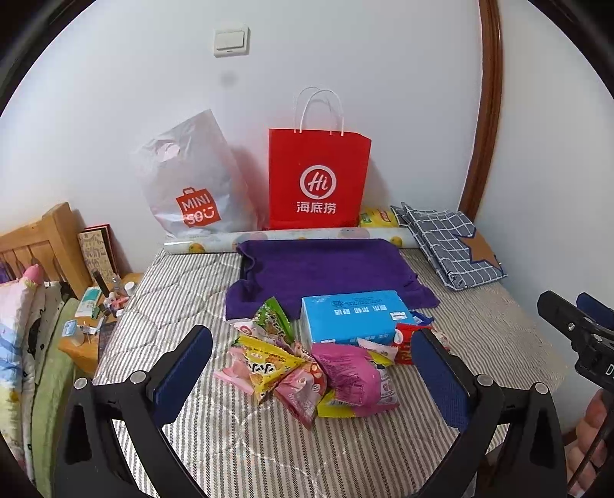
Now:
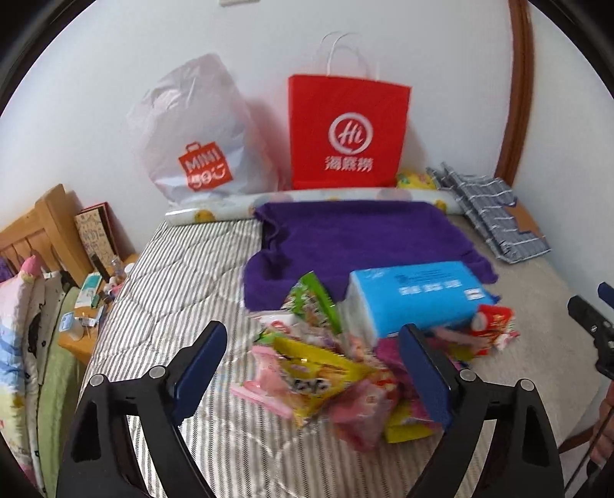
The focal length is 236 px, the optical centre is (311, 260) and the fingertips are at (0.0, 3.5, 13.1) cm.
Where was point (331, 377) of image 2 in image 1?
[275, 362]
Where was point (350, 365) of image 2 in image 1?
[290, 356]
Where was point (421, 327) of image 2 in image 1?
[349, 338]
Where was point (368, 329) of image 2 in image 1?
[309, 338]
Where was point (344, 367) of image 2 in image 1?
[285, 357]
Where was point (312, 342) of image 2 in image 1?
[266, 341]
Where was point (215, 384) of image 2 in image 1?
[202, 374]
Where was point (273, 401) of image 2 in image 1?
[241, 382]
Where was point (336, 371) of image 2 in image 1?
[279, 359]
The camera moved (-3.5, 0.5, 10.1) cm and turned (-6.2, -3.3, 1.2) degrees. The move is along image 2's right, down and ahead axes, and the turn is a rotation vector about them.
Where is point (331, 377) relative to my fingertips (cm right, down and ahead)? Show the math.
In image 1: (275, 362)
Lens distortion: small
Corrected for the turn = (275, 362) rotated by (6.2, 3.3, -1.2) degrees = (292, 333)
Disparity in y = 333 - 377 = -44 px
Pixels from centre = 333 - 260 = 73 px
Depth = (focal length × move down - pixels from centre × move ahead) / disparity = (236 × 0.5 - 73 × 10.1) / (-44) = (118 - 737.3) / (-44) = -619.3 / (-44) = 14.1 cm
Right of the camera ≈ 1.3 cm
Down from the camera ≈ 7.7 cm
Offset = (right, down, depth) - fingertips = (1.3, 7.7, 14.1) - (0.0, 3.5, 13.1) = (1.3, 4.2, 1.0) cm
Between the fingers? no
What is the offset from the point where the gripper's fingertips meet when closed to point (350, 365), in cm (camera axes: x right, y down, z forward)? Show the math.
In image 1: (290, 356)
Lens distortion: too large to triangulate
Depth by eye ≈ 14.7 cm
Right of the camera ≈ 2.7 cm
Down from the camera ≈ 7.1 cm
Offset = (right, down, depth) - fingertips = (2.7, 7.1, 14.7) - (0.0, 3.5, 13.1) = (2.7, 3.6, 1.6) cm
Between the fingers? no
